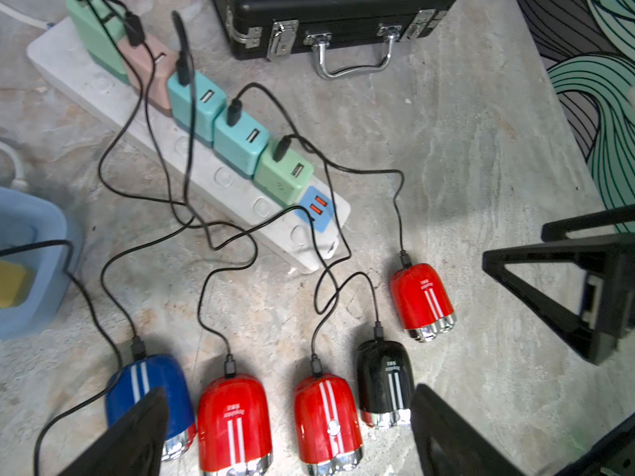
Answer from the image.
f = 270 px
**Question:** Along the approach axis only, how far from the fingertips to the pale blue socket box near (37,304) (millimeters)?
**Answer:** 85 millimeters.

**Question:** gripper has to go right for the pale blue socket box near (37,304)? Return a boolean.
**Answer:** False

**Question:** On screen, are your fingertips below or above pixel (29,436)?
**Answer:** Above.

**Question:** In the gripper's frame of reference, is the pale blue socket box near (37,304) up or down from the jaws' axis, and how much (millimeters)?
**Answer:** Down by 31 millimeters.

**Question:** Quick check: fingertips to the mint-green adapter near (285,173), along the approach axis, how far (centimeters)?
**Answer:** 14.6 centimeters.

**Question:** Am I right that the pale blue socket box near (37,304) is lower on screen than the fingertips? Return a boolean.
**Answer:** False.

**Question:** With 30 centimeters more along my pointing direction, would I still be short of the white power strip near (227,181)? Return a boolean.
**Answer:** False

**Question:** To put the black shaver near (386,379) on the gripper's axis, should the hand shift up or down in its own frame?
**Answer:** Down.

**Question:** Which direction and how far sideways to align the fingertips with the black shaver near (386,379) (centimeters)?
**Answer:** Right by 8.7 centimeters.

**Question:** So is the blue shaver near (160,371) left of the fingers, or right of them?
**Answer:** Left.

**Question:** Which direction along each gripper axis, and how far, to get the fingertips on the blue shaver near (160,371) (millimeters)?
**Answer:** Left by 97 millimeters, down by 84 millimeters, forward by 76 millimeters.

